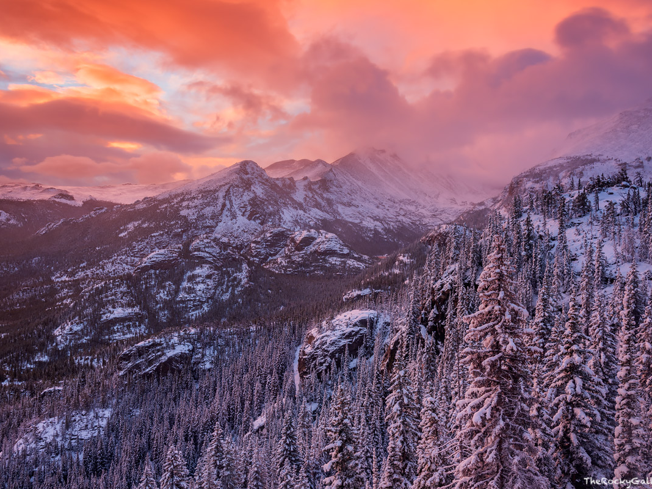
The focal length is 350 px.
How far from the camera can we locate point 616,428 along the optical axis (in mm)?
32113

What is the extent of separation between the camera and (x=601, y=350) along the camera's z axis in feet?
130

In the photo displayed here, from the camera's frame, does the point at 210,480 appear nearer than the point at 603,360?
No

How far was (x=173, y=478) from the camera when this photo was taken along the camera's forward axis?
162 feet

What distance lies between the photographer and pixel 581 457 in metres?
30.8

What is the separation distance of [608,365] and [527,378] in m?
32.3

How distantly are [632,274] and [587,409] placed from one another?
6640cm

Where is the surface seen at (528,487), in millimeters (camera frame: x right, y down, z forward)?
(8832, 10590, 15263)

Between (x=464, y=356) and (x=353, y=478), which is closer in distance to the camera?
(x=464, y=356)

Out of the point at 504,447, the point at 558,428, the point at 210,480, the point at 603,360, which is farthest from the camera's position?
the point at 210,480

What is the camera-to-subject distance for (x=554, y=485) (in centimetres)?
2962

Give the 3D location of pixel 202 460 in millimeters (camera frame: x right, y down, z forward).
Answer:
(-25873, 45234, 73684)

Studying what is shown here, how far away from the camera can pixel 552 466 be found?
20197 millimetres

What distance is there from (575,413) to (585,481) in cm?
554

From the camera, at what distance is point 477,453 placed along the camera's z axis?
16.2m

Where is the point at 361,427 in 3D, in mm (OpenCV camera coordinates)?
(5340, 27153, 51980)

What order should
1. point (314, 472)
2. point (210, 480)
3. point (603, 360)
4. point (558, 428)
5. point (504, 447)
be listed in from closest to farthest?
1. point (504, 447)
2. point (558, 428)
3. point (603, 360)
4. point (210, 480)
5. point (314, 472)

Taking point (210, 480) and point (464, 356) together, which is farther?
point (210, 480)

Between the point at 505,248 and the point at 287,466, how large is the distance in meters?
40.7

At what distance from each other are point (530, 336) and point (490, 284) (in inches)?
121

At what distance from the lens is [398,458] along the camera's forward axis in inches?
1313

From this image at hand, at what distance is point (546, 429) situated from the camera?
93.8 feet

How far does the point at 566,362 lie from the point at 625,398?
676 centimetres
